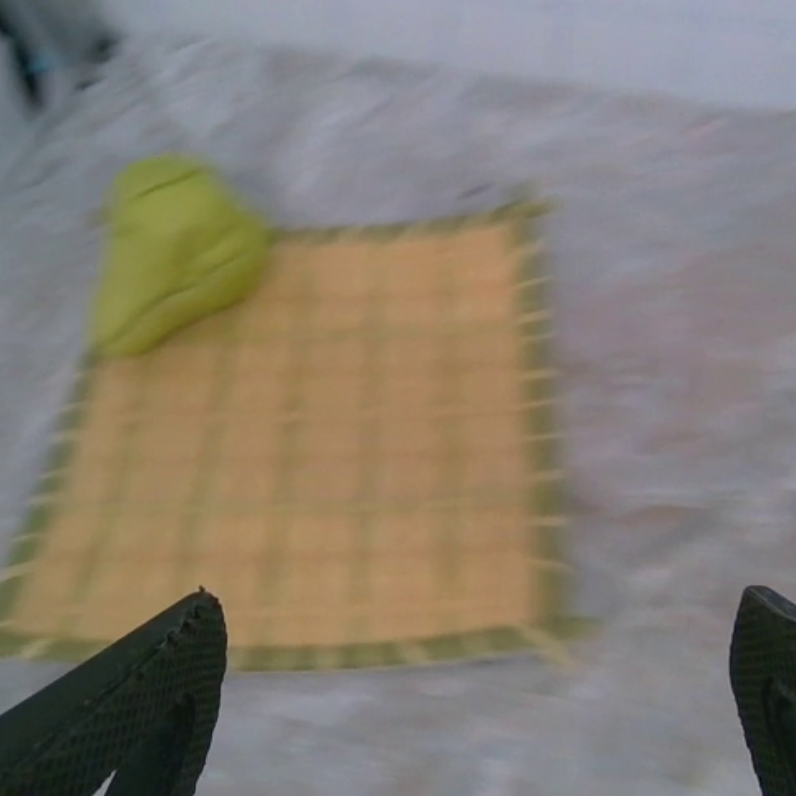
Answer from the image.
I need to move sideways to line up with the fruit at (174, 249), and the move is 12.2 centimetres left.
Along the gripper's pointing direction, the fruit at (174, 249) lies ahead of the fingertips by 18.9 centimetres.
